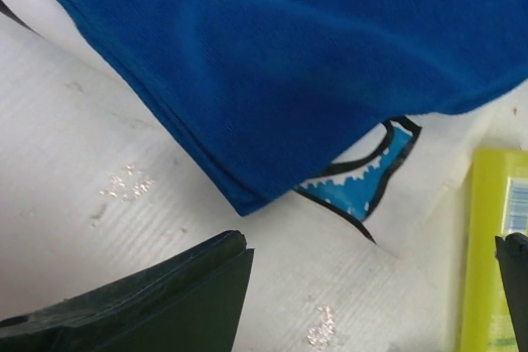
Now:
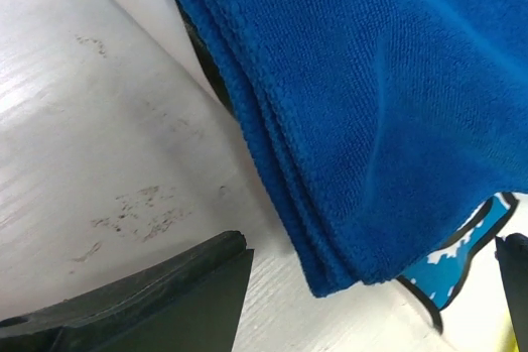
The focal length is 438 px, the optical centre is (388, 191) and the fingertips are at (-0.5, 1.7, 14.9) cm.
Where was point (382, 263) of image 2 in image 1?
[270, 180]
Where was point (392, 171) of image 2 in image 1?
[260, 116]
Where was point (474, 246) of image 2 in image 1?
[385, 171]
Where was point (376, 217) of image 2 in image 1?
[255, 149]
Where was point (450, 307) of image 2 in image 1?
[370, 219]
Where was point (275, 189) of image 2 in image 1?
[182, 143]
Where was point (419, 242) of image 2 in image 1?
[300, 163]
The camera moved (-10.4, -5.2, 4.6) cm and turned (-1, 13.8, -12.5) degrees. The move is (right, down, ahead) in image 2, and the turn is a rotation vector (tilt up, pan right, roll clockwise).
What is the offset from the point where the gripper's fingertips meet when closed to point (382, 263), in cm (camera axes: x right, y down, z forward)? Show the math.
In image 1: (270, 180)
Lens distortion: small
Without the rotation = (270, 180) rotated by (1, -13.8, 12.5) degrees = (154, 131)
Shift in x = 154 - 382 = -228 px
Pixels from centre = 154 - 388 = -234 px
Depth = (focal length * move right - pixels from centre * move ahead) / shift = (438 * (-10.4) - (-234) * 4.6) / (-228) = (-4555.2 - (-1076.4)) / (-228) = -3478.8 / (-228) = 15.3 cm
Right of the camera = (x - centre x) * depth / focal length = (382 - 388) * 15.3 / 438 = -0.2 cm
Down from the camera = (y - centre y) * depth / focal length = (263 - 191) * 15.3 / 438 = 2.5 cm
Offset = (right, down, depth) - fingertips = (-0.2, 2.5, 15.3) - (-0.5, 1.7, 14.9) = (0.3, 0.8, 0.4) cm
Between the fingers? yes
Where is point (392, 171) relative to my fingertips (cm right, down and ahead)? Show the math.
In image 1: (260, 116)
Lens distortion: small
Without the rotation = (260, 116) rotated by (1, -13.8, 12.5) degrees = (158, 59)
Shift in x = 158 - 392 = -234 px
Pixels from centre = 158 - 388 = -230 px
Depth = (focal length * move right - pixels from centre * move ahead) / shift = (438 * (-10.4) - (-230) * 4.6) / (-234) = (-4555.2 - (-1058)) / (-234) = -3497.2 / (-234) = 14.9 cm
Right of the camera = (x - centre x) * depth / focal length = (392 - 388) * 14.9 / 438 = 0.1 cm
Down from the camera = (y - centre y) * depth / focal length = (171 - 191) * 14.9 / 438 = -0.7 cm
Offset = (right, down, depth) - fingertips = (0.1, -0.7, 14.9) - (-0.5, 1.7, 14.9) = (0.6, -2.4, 0.0) cm
Between the fingers? no
